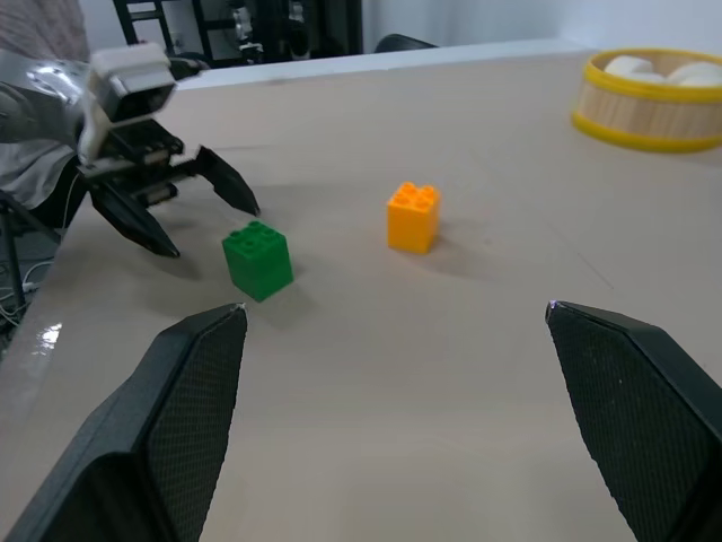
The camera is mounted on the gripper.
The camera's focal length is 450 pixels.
From where the picture was taken, pixel (x=81, y=25) is about 935 millimetres away.
Looking through the camera, pixel (x=345, y=283) is about 311 millimetres away.
Relative to the camera, pixel (x=322, y=330) sits at a depth of 276 millimetres.
In camera coordinates, pixel (x=176, y=264) has a depth of 336 millimetres.
The camera sees pixel (x=85, y=90) at a depth of 305 millimetres.
As far as I can tell, pixel (x=163, y=524) is 62 millimetres from the camera.
